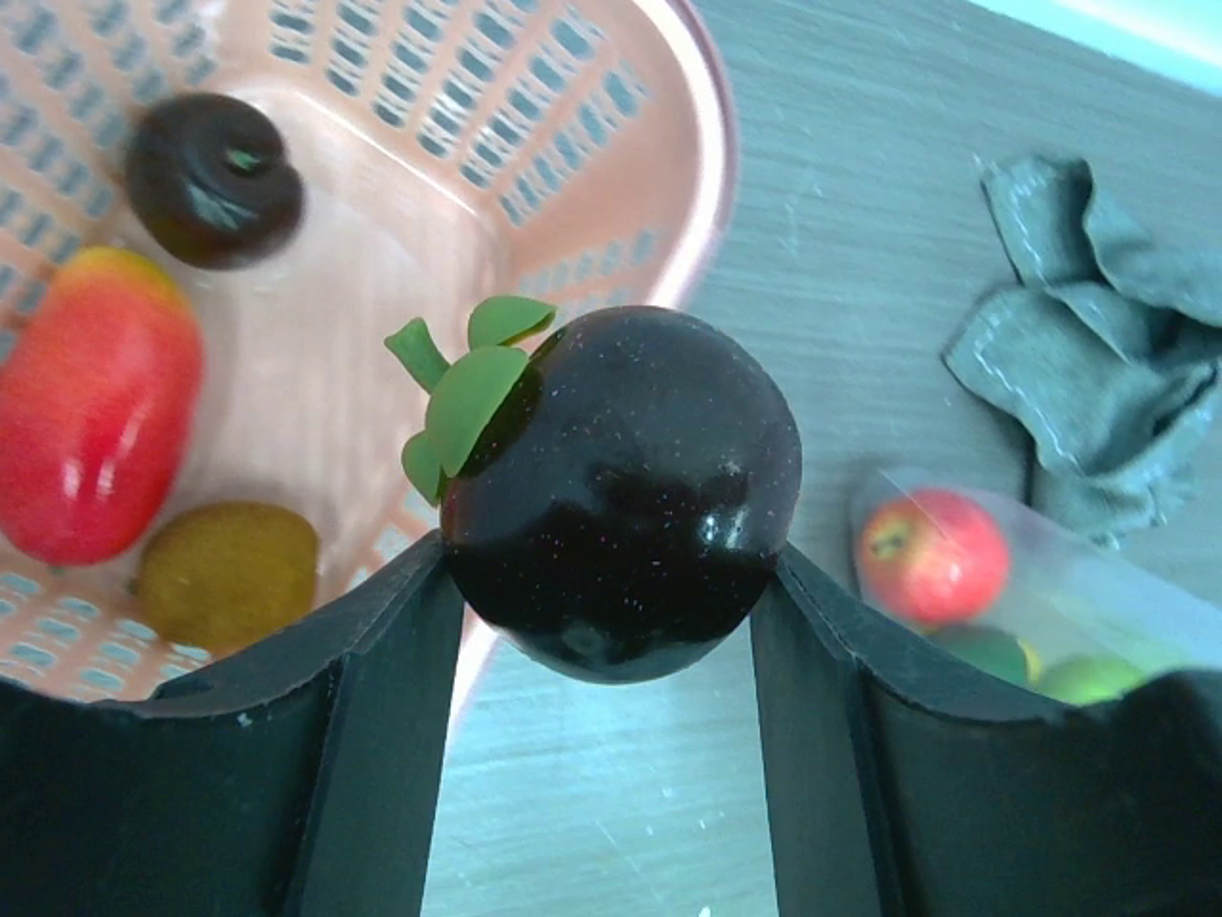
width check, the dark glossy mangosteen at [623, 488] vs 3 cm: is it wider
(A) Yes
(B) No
A
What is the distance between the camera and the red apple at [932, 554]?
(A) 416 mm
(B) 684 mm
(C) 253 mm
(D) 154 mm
A
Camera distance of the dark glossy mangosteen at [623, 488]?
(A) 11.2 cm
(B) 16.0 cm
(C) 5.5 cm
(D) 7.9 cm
A
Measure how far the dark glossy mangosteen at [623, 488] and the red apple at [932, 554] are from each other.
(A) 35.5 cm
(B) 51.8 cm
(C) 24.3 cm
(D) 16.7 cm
A
